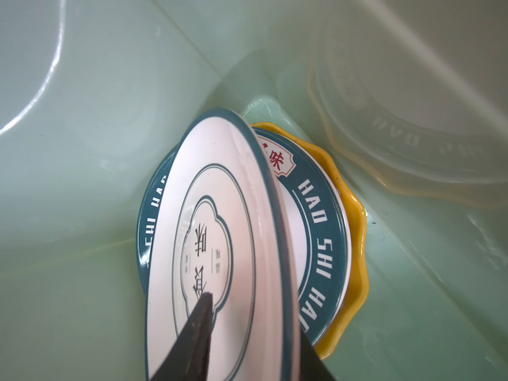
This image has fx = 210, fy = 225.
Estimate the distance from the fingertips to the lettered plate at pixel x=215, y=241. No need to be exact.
4 cm
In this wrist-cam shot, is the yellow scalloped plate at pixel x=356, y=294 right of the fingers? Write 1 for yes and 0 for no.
1
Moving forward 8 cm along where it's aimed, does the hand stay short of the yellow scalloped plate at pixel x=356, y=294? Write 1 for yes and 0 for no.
0
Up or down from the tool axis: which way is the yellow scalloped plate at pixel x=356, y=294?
down
